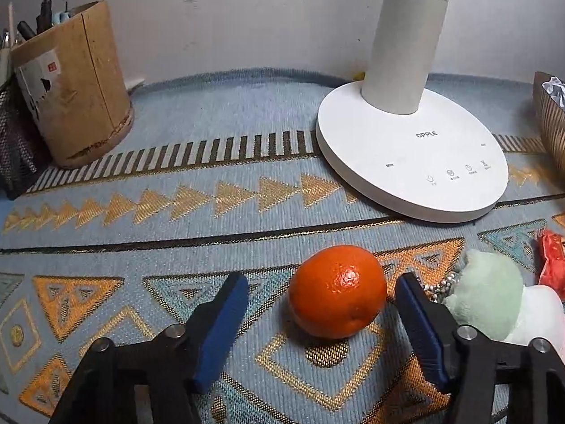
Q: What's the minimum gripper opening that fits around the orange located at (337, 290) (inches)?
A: about 1.6 inches
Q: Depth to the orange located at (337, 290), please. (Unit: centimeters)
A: about 9.3 centimeters
